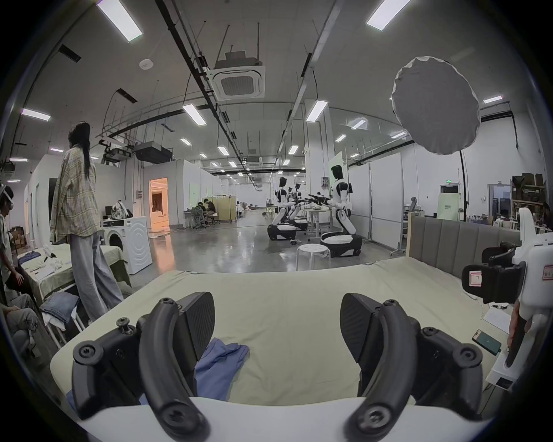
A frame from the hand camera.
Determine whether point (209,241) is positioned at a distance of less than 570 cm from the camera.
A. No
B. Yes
B
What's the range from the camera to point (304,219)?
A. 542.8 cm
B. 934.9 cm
A
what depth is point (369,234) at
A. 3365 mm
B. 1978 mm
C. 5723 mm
A
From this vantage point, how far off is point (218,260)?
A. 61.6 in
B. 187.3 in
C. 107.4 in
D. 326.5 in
C
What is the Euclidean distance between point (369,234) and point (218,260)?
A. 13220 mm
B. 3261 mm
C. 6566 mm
B
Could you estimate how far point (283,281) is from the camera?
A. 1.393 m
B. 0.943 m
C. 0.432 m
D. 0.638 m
B
